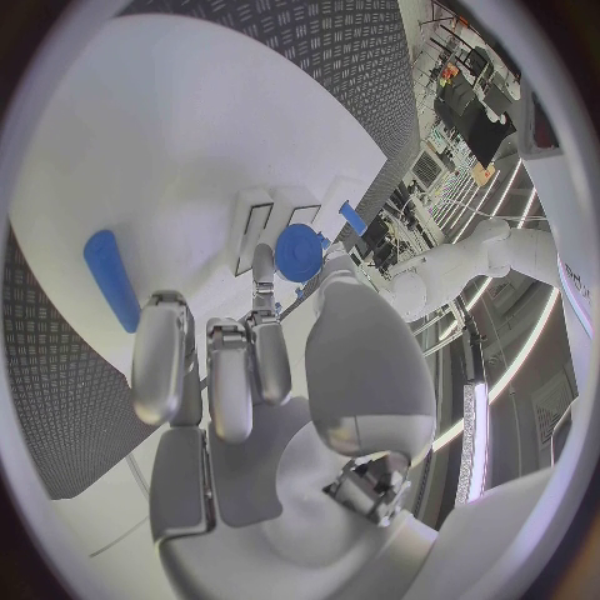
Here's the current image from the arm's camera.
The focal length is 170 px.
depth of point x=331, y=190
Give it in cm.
Approximately 17.5 cm

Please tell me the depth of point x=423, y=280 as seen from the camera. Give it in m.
Approximately 0.299 m

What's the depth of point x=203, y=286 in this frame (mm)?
Approximately 124 mm

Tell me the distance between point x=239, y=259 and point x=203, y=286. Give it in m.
Approximately 0.036 m

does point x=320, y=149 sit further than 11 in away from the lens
Nope

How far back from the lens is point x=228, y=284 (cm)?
Approximately 15.0 cm

